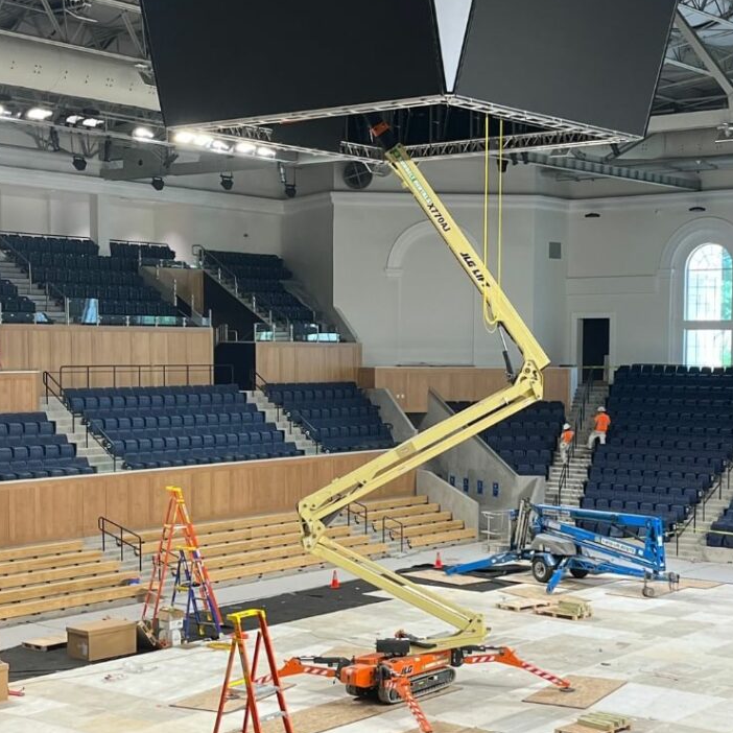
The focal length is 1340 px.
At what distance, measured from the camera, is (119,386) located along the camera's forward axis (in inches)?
1493

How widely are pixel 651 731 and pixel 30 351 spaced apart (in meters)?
22.0

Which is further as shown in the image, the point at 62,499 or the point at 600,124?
the point at 62,499

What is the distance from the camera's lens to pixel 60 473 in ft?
99.7

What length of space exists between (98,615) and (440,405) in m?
16.9

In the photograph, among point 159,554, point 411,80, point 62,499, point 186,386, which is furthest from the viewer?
point 186,386

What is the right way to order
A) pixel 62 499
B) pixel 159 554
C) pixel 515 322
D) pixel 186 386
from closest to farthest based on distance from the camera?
pixel 515 322 → pixel 159 554 → pixel 62 499 → pixel 186 386

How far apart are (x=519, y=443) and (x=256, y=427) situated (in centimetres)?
905

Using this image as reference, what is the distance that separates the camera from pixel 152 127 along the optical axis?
36.5 metres

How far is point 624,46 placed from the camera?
17.5 meters

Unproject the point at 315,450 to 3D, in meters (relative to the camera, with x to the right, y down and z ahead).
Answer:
(-1.42, 2.36, 37.91)

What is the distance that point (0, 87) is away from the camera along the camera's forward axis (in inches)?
1412

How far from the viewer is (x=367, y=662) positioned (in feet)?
67.9

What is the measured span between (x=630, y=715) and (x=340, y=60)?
419 inches

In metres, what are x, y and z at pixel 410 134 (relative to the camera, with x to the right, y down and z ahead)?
(0.70, -3.67, 21.16)

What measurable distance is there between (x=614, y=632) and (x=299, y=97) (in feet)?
45.0

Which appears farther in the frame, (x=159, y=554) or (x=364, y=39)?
(x=159, y=554)

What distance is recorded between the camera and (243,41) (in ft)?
56.3

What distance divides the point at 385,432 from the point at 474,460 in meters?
2.81

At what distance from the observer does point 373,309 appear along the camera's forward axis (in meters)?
43.9

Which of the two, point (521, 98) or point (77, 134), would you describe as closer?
point (521, 98)

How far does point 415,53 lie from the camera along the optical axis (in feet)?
51.0

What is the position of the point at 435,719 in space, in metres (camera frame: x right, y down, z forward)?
(1.03, 5.25, 19.98)
